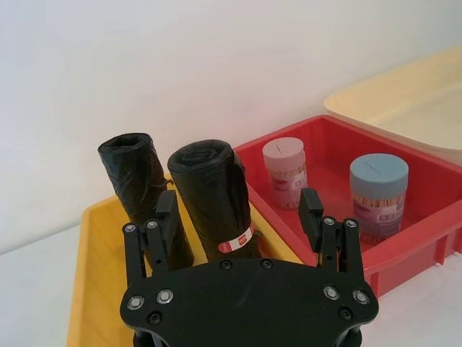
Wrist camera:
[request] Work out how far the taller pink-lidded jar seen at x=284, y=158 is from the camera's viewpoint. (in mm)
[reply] 330 millimetres.
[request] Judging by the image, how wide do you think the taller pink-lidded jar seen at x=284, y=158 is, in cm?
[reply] Close to 4.4 centimetres.
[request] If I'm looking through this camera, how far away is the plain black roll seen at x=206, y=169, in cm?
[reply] Roughly 18.7 centimetres.
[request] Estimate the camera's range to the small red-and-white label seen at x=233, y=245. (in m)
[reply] Estimated at 0.225 metres.
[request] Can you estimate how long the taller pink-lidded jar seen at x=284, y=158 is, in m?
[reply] It's 0.092 metres long.
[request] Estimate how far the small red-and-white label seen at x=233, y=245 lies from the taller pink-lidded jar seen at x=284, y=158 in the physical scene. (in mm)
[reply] Roughly 142 millimetres.
